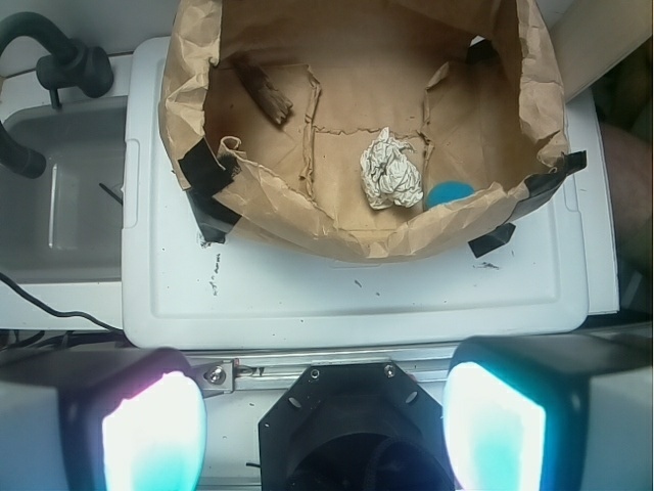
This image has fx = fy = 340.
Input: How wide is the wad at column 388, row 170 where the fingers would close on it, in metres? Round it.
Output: 0.04 m
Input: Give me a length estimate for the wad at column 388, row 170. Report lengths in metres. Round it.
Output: 0.06 m
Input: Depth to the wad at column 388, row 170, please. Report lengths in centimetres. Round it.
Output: 27 cm
